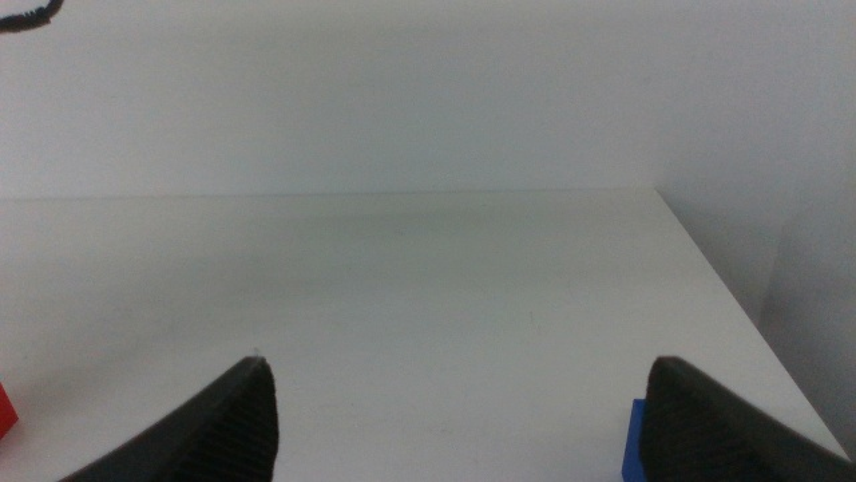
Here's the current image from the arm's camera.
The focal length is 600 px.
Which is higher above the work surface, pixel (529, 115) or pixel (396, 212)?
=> Pixel (529, 115)
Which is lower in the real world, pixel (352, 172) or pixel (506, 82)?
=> Pixel (352, 172)
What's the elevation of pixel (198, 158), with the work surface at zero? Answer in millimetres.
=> Around 45 mm
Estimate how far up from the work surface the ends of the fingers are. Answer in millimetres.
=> Around 174 mm
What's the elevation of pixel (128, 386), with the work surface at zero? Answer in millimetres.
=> Around 0 mm
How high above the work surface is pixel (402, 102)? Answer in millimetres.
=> Around 101 mm
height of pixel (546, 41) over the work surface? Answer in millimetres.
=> Around 154 mm
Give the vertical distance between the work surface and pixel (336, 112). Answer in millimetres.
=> Around 92 mm
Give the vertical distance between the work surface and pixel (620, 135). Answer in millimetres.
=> Around 60 mm
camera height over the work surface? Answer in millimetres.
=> Around 258 mm
